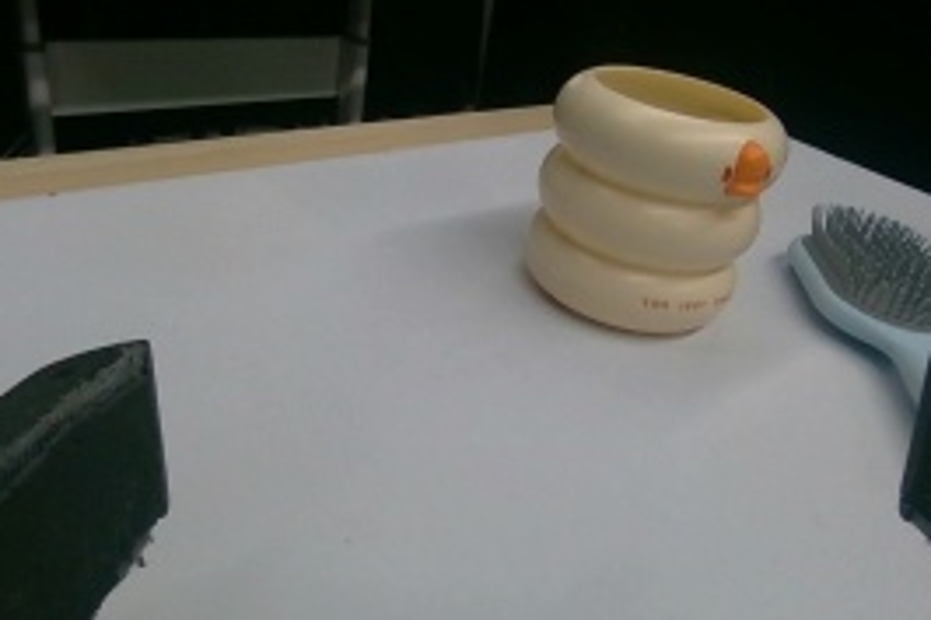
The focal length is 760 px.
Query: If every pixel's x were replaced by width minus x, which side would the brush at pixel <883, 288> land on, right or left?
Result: left
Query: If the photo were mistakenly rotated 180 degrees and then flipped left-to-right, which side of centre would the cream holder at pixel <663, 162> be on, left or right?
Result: right
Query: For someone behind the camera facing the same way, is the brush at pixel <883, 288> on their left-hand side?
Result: no
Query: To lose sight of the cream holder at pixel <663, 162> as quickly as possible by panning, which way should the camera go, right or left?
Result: left
